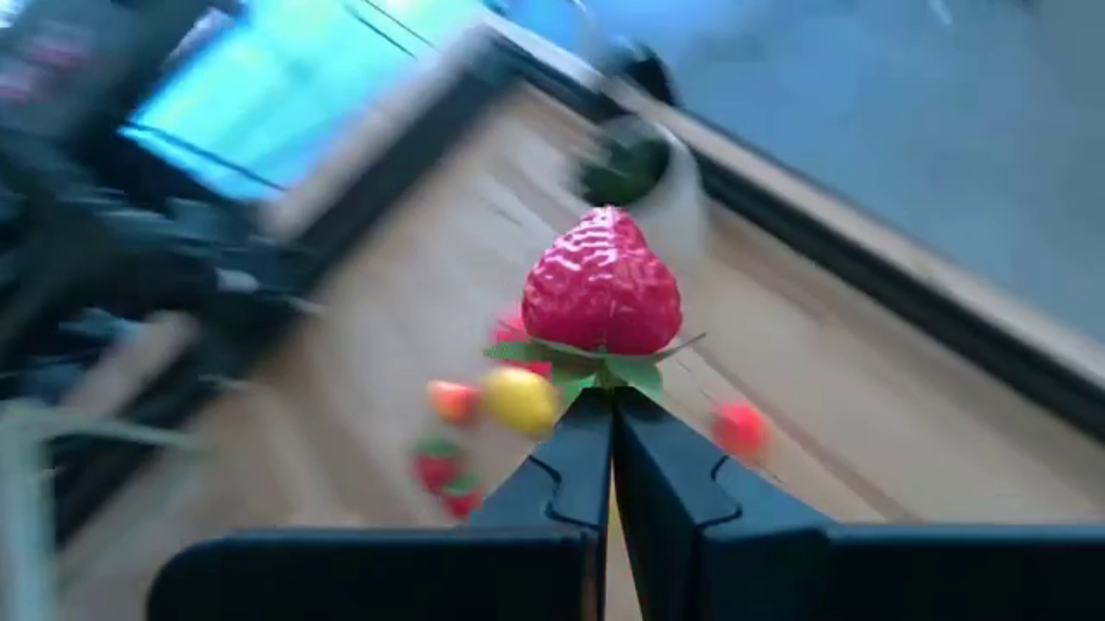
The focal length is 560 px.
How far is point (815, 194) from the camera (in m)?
0.369
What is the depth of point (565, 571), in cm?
3.4
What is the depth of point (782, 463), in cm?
32.4
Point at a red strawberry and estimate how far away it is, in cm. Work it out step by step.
Location: (599, 299)
Opposite edges: (534, 268), (677, 289)
Apparent size = sqrt((677 - 534)^2 + (289 - 268)^2) = 145 px
Physical size ≈ 2.8 cm
Depth = focal length * physical size / apparent size = 560 * 2.8 / 145 = 10.8 cm
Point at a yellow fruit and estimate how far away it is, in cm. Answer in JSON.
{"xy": [520, 394], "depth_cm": 37.3}
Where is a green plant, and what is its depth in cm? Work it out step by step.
Location: (618, 173)
Opposite edges: (597, 148), (652, 187)
Apparent size = sqrt((652 - 597)^2 + (187 - 148)^2) = 67 px
Physical size ≈ 4.5 cm
Depth = focal length * physical size / apparent size = 560 * 4.5 / 67 = 37.6 cm
